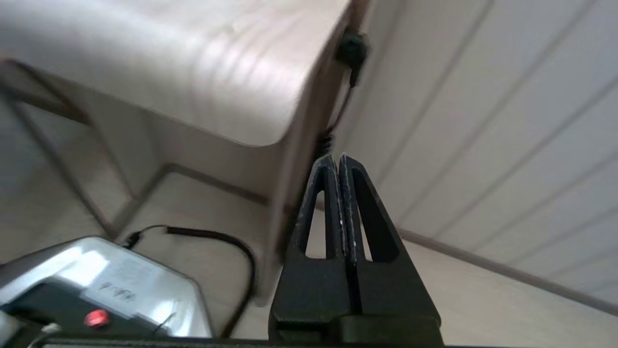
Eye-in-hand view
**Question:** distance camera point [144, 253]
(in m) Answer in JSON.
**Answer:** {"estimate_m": 0.918}

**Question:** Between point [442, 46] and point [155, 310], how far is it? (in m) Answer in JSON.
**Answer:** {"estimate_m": 0.708}

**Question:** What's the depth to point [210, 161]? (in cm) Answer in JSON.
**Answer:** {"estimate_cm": 99.8}

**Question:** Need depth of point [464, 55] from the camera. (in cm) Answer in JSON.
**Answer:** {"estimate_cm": 52.8}

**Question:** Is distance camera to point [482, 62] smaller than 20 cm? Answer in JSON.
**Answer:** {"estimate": false}

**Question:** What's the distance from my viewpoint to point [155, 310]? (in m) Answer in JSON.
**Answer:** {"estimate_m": 0.583}

